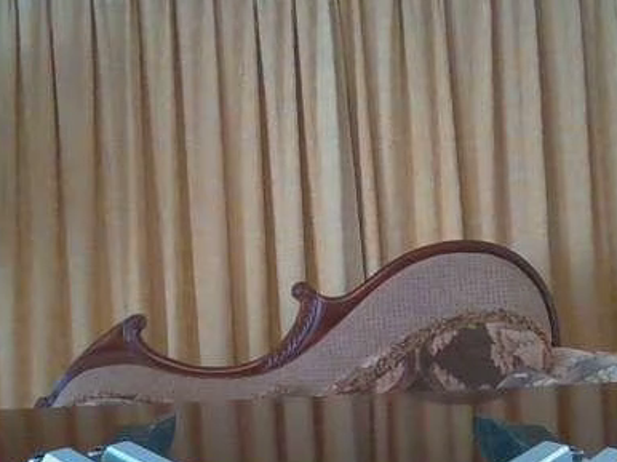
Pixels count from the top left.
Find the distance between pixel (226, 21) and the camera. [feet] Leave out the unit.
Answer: 8.6
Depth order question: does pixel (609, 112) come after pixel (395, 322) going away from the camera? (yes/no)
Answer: Yes.
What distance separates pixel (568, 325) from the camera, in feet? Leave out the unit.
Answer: 8.0
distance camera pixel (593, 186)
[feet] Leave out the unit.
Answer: 8.3
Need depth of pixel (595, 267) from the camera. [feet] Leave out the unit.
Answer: 8.2
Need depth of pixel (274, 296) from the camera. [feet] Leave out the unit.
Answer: 8.2
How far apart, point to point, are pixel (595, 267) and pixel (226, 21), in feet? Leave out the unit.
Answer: 5.9
